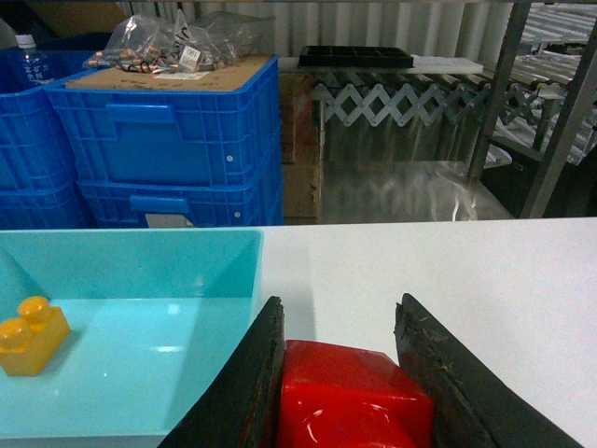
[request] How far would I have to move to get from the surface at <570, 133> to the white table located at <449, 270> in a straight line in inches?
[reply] 26.0 inches.
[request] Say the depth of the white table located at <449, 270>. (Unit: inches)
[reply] 21.3 inches.
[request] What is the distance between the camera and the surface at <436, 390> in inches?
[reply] 2.9 inches.
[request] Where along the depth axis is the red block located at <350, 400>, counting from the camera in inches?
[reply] 2.9 inches.
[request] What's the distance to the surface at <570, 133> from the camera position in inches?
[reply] 36.2 inches.
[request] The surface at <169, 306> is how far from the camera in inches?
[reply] 18.1 inches.
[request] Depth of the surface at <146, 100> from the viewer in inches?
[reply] 22.4 inches.
